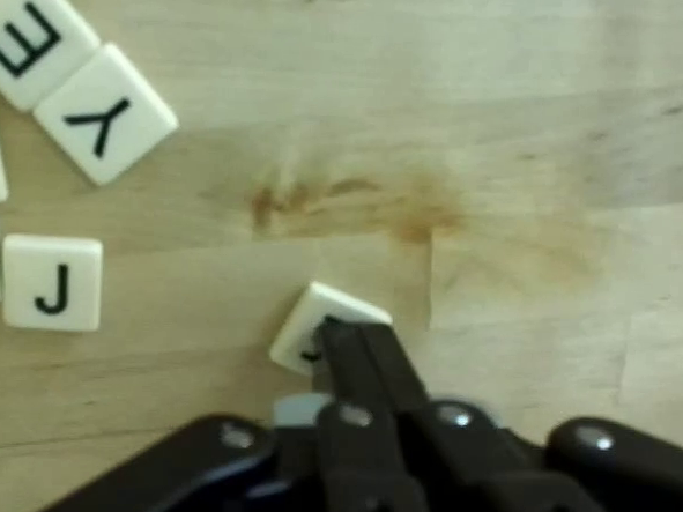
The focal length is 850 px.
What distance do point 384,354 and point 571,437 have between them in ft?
0.126

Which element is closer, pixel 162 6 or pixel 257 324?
pixel 162 6

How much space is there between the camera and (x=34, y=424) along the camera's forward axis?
17.3 centimetres

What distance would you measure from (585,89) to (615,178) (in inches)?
0.76

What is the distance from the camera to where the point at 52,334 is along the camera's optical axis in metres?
0.165

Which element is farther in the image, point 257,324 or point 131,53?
point 257,324

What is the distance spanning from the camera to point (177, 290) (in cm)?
16.5

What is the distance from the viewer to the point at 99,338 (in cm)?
16.7

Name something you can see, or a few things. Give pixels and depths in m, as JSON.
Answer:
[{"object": "cream letter tile", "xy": [310, 321], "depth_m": 0.174}]

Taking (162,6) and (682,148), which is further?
(682,148)

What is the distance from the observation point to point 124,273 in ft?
0.530

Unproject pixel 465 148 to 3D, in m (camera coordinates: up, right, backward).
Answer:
(0.020, 0.022, -0.164)

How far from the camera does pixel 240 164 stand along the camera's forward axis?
6.18 inches

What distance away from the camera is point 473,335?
18.2 cm

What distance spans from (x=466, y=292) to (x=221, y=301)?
1.94 inches

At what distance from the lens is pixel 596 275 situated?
18.0 cm

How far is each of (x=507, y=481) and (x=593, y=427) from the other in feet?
0.091

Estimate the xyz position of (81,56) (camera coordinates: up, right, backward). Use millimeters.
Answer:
(34, -44, -140)
